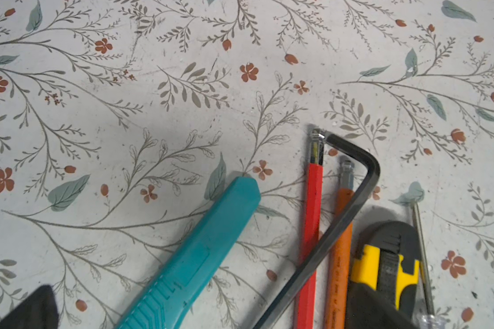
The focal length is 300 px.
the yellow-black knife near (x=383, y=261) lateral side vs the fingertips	right
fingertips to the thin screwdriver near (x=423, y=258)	196 millimetres
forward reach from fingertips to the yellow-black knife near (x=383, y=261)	76 millimetres
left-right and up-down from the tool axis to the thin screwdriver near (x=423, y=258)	right by 156 millimetres / down by 80 millimetres
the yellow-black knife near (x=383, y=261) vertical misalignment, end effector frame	down by 70 millimetres
